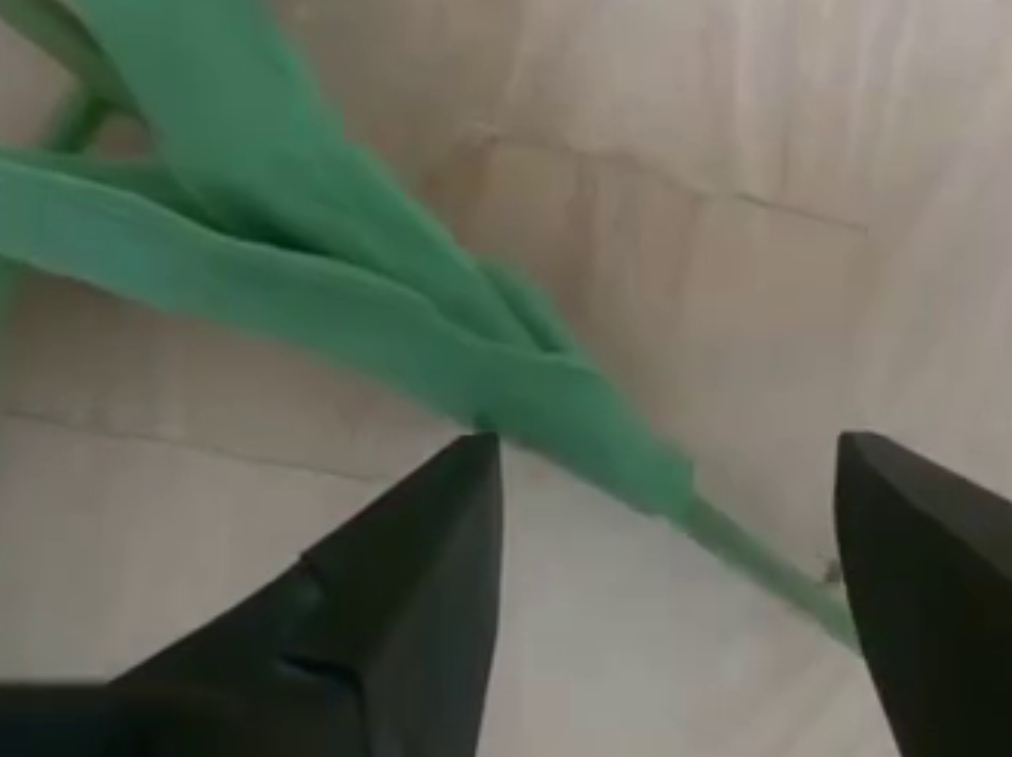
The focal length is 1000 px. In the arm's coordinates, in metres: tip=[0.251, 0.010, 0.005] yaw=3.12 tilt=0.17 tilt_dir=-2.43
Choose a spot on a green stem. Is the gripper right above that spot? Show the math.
Green stem: pixel (771, 574)
Going straight down, the gripper lands at: (650, 432)
Offset right in the image ≈ 0.019 m
Offset up in the image ≈ -0.024 m
Image right, in the arm's axes = (cos(yaw), sin(yaw)) = (cos(3.12), sin(3.12)) = (-1.000, 0.022)
Image up, in the arm's axes = (-sin(yaw), cos(yaw)) = (-0.022, -1.000)
Move = offset right × image right + offset up × image up = 0.019 × (-1.000, 0.022) + (-0.024) × (-0.022, -1.000) = (-0.018, 0.024) m
Goal = tip + move = (0.251, 0.010) + (-0.018, 0.024) = (0.233, 0.034) m
Distance to move = √((-0.018)² + 0.024²) = 0.030 m
Lined up (within 0.02 m)? 0.030 ≥ 0.02, so no
